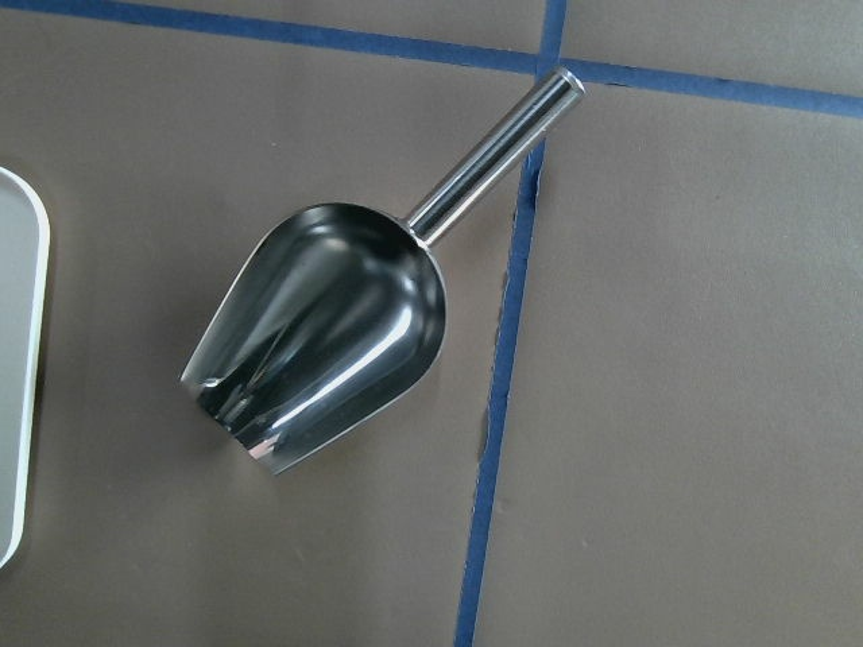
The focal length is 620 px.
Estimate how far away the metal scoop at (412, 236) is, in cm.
29.7
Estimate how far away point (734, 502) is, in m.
0.33
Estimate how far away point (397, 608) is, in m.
0.34
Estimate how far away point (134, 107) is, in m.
0.32
